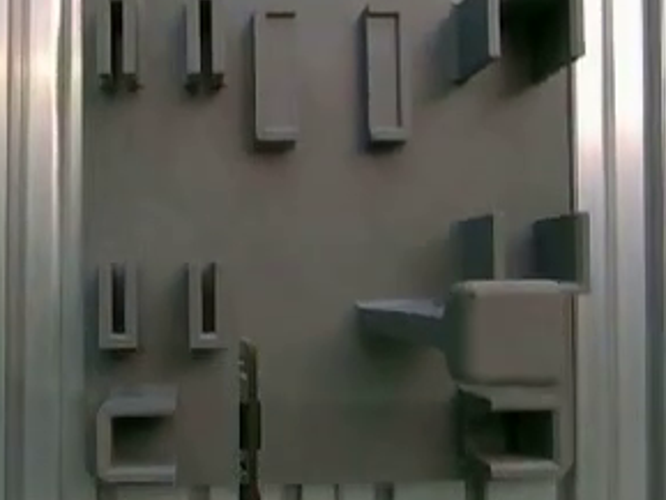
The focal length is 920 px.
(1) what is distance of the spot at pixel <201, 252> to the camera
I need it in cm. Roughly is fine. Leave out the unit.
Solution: 38
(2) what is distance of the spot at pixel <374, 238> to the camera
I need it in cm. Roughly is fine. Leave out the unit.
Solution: 39
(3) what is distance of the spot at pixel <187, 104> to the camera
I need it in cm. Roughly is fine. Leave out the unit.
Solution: 38
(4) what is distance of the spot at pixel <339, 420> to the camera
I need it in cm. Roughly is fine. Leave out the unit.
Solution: 39
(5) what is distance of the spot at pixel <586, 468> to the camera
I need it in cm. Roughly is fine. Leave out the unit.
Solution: 41
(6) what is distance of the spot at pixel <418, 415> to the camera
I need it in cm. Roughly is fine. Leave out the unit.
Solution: 39
